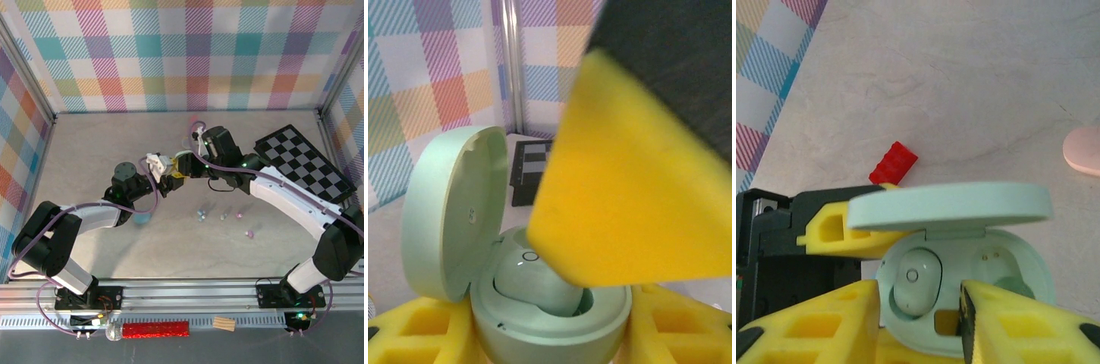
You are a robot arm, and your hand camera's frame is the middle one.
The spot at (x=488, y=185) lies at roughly 0.10 m from the camera.
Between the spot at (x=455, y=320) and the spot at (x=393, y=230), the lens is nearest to the spot at (x=455, y=320).
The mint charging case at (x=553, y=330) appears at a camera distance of 0.06 m.
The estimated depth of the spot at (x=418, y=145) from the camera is 0.58 m.
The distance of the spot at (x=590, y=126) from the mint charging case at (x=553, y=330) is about 0.04 m.
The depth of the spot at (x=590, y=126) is 0.04 m.
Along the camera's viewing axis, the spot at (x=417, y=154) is 0.58 m out.
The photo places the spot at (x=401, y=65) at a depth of 0.51 m.
